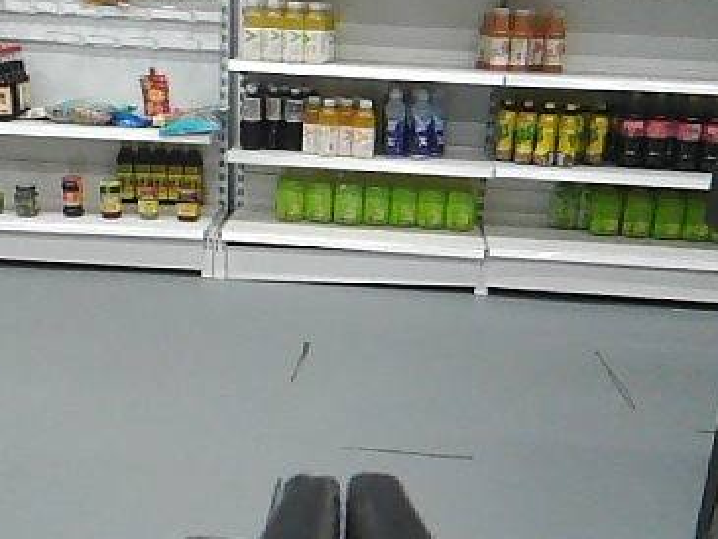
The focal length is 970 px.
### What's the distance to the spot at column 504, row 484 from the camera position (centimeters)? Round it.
205

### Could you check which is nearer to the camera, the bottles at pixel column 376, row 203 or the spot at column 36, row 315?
spot at column 36, row 315

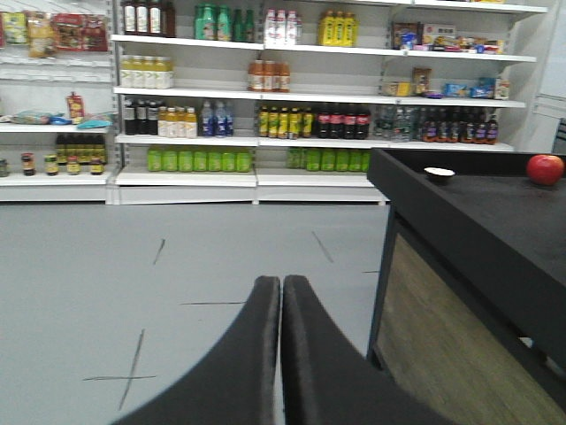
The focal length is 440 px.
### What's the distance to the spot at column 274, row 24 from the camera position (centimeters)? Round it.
272

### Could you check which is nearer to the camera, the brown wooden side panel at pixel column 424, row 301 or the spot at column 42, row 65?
brown wooden side panel at pixel column 424, row 301

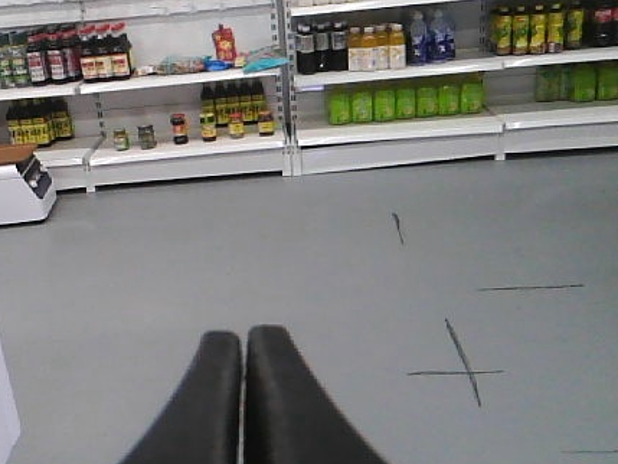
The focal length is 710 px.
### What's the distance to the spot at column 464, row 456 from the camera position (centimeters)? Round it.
149

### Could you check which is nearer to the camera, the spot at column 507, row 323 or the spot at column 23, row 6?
spot at column 507, row 323

